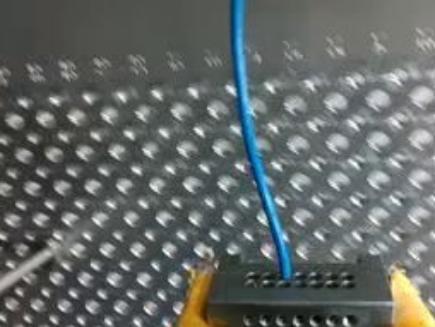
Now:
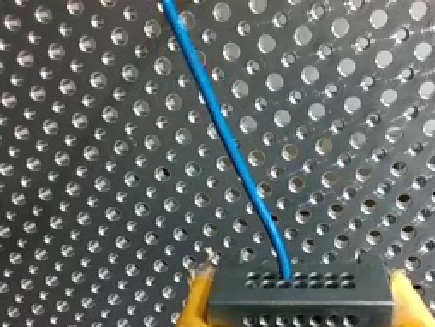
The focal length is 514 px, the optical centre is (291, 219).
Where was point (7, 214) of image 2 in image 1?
out of view
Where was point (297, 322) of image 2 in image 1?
moved
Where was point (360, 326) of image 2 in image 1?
moved
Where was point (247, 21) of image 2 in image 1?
[60, 316]
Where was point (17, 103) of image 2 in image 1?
out of view
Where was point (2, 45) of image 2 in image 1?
out of view
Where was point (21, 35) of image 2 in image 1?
out of view
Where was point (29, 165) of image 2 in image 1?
out of view
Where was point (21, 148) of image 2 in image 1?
out of view
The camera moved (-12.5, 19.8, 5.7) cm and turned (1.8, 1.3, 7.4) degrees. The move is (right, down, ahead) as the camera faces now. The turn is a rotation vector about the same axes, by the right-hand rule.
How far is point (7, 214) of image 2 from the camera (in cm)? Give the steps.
Same point in image 1: out of view, so can't triangulate
Depth by eye ≈ 34.0 cm
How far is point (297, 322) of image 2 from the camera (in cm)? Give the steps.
Same point in image 1: it moved, so can't triangulate
Depth by eye ≈ 11.6 cm
